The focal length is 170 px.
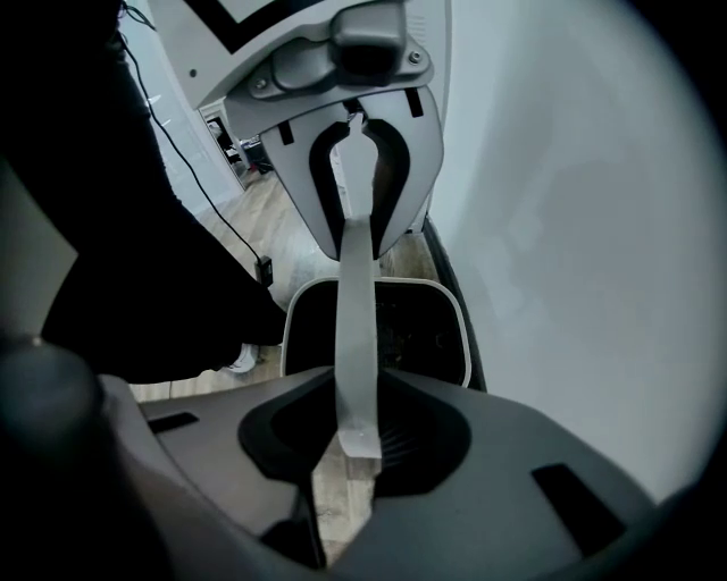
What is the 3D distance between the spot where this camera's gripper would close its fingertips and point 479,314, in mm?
363

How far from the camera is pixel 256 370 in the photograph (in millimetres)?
492

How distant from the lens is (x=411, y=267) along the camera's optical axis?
0.596 m

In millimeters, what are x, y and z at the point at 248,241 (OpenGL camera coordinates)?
(-605, 248, -795)

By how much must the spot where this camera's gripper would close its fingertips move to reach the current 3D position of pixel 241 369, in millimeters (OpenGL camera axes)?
(-394, -217, -362)

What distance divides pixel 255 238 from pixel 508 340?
1.046m

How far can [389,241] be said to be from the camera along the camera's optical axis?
113 mm

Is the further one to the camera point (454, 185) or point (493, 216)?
point (454, 185)

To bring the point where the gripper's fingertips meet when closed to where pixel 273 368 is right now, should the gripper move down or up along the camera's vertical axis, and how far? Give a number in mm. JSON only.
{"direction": "down", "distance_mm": 207}

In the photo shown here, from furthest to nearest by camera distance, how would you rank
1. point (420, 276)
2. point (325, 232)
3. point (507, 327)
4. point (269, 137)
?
point (420, 276) → point (507, 327) → point (325, 232) → point (269, 137)

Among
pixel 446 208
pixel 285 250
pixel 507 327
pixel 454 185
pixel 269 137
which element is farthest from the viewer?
pixel 285 250

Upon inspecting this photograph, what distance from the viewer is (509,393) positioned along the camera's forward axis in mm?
231

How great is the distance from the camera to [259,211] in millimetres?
911

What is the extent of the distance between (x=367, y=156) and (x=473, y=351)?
1.936 ft

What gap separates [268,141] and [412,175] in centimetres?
7.7

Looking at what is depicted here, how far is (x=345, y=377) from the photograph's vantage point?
0.283 feet

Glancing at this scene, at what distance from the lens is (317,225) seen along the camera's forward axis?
0.101m

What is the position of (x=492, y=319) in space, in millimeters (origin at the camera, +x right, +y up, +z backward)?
(264, -64, -298)

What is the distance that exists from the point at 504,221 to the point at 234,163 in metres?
2.710

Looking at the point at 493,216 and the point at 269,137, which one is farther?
the point at 493,216

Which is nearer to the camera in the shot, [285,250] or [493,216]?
[493,216]

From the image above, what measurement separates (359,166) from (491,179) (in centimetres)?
35.2

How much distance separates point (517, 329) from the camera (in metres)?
0.227

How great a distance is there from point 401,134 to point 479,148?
0.328 meters

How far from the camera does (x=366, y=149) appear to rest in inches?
15.43

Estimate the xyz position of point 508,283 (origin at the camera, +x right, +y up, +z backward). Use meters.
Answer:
(0.252, 0.008, -0.245)

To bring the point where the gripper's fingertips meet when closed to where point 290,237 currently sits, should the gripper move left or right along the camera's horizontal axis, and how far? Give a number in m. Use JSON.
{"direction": "left", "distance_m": 0.330}
